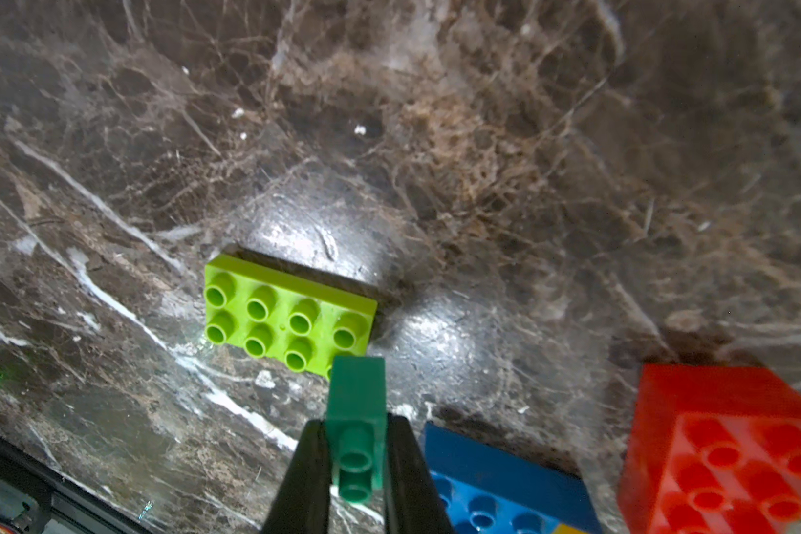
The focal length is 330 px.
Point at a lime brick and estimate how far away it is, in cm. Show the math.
Pixel: (291, 319)
Opposite edges: (205, 296), (367, 345)
Span in the image = √((367 − 205)² + (345 − 296)²) = 169 px
Physical span ≈ 6.1 cm
Distance = focal length × physical span / span in the image = 330 × 6.1 / 169 = 11.9 cm
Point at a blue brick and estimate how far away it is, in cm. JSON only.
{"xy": [490, 484], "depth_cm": 12.0}
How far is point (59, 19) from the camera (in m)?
0.108
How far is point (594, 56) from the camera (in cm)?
8.0
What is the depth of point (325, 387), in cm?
14.2
